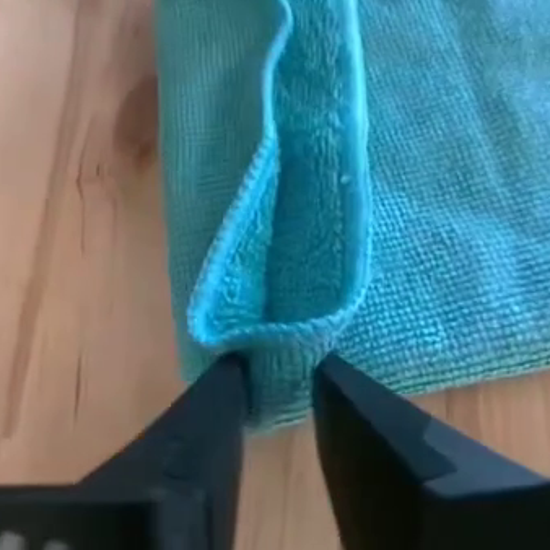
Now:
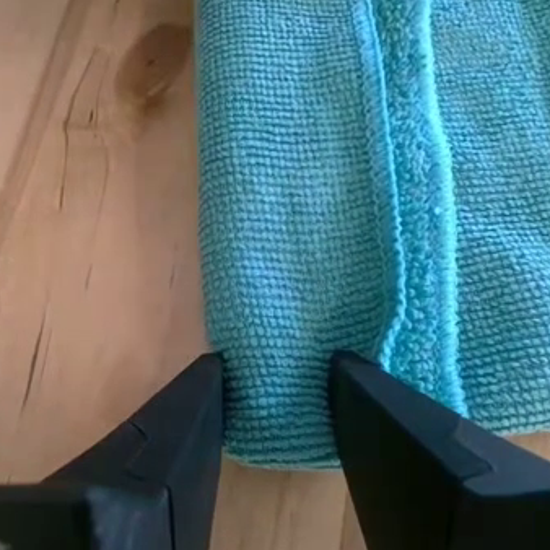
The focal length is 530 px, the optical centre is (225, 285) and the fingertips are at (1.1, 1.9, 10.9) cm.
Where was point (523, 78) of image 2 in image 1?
[446, 66]
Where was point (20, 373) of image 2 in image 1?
[69, 391]
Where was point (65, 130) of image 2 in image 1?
[79, 186]
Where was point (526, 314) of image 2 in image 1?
[458, 281]
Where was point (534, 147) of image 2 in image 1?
[461, 128]
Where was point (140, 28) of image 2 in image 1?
[127, 86]
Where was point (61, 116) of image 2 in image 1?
[74, 175]
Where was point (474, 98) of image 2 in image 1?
[403, 93]
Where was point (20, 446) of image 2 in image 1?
[76, 451]
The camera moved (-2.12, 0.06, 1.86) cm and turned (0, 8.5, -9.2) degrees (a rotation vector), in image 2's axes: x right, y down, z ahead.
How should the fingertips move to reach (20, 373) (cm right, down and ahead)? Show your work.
Same point in image 1: (69, 391)
Lens distortion: small
Corrected for the turn = (69, 391) rotated by (0, -8.5, 9.2) degrees = (-37, 363)
Parallax in x = -37 - 20 = -57 px
Pixels from centre = -37 - 225 = -262 px
Depth = (focal length * move right - pixels from centre * move ahead) / parallax = (530 * (-2.12) - (-262) * 1.86) / (-57) = (-1123.6 - (-487.32)) / (-57) = -636.28 / (-57) = 11.2 cm
Right of the camera = (x - centre x) * depth / focal length = (20 - 225) * 11.2 / 530 = -4.3 cm
Down from the camera = (y - centre y) * depth / focal length = (373 - 285) * 11.2 / 530 = 1.9 cm
From the fingertips = (right, down, depth) - fingertips = (-4.3, 1.9, 11.2) - (1.1, 1.9, 10.9) = (-5.4, 0.0, 0.3) cm
Between the fingers? no
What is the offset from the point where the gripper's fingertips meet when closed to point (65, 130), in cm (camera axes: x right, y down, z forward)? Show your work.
Same point in image 1: (79, 186)
Lens distortion: small
Corrected for the turn = (79, 186) rotated by (0, -8.5, 9.2) degrees = (10, 151)
Parallax in x = 10 - 65 = -55 px
Pixels from centre = 10 - 225 = -215 px
Depth = (focal length * move right - pixels from centre * move ahead) / parallax = (530 * (-2.12) - (-215) * 1.86) / (-55) = (-1123.6 - (-399.9)) / (-55) = -723.7 / (-55) = 13.2 cm
Right of the camera = (x - centre x) * depth / focal length = (65 - 225) * 13.2 / 530 = -4.0 cm
Down from the camera = (y - centre y) * depth / focal length = (130 - 285) * 13.2 / 530 = -3.9 cm
From the fingertips = (right, down, depth) - fingertips = (-4.0, -3.9, 13.2) - (1.1, 1.9, 10.9) = (-5.1, -5.8, 2.3) cm
Between the fingers? no
